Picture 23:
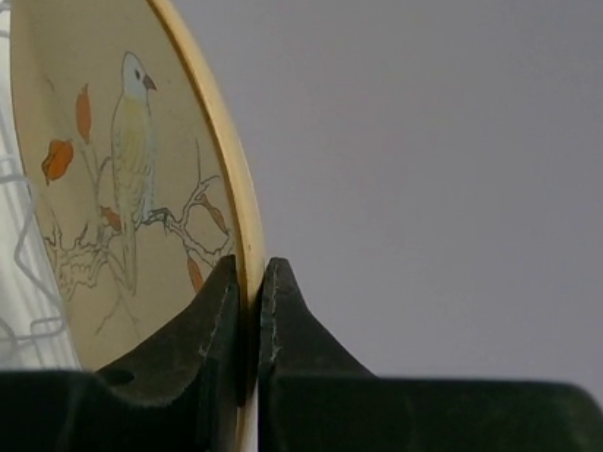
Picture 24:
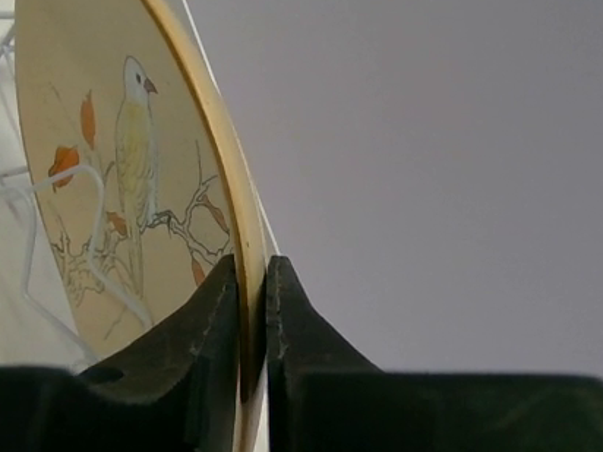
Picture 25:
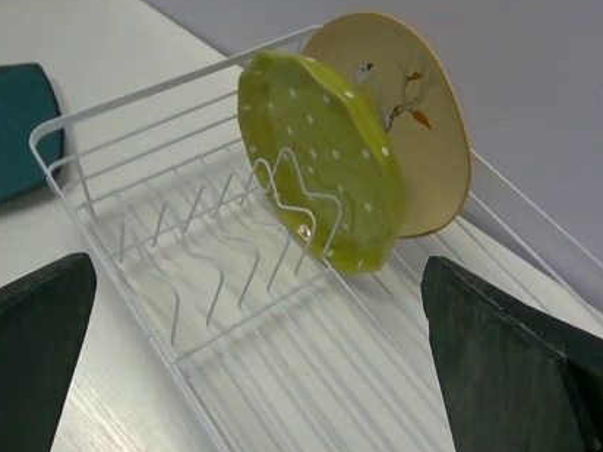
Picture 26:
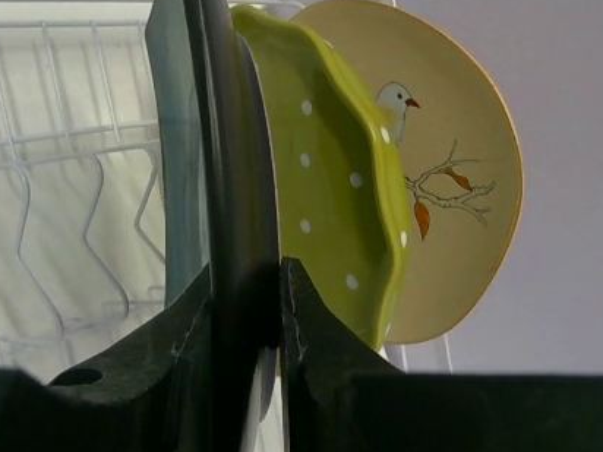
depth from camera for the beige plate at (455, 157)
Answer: Around 30.1 cm.
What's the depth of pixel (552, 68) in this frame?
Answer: Around 30.6 cm.
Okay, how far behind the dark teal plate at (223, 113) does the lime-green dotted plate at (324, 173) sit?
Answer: Around 15.1 cm.
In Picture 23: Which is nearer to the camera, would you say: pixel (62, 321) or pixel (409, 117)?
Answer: Pixel (409, 117).
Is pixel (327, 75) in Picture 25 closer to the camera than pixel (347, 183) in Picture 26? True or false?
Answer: False.
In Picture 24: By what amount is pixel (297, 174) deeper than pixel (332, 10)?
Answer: Around 4.9 cm.
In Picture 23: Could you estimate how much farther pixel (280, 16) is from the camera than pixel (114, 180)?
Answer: Around 9.4 cm.
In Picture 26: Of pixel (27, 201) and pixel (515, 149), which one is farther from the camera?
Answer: Pixel (27, 201).
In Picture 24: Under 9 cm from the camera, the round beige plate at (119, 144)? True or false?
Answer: False.
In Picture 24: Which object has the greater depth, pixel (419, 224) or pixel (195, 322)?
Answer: Pixel (419, 224).
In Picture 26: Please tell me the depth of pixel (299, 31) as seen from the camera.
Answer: Around 23.8 cm.
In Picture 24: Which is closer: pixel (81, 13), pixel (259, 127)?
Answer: Pixel (81, 13).
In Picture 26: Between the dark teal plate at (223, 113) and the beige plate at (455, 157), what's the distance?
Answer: Around 21.3 cm.
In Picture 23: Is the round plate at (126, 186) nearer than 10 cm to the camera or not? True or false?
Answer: False.
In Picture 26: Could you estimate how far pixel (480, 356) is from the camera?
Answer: Around 43.7 cm.
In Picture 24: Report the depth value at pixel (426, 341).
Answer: Around 30.2 cm.
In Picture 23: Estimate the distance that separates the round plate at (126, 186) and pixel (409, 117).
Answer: Around 14.7 cm.
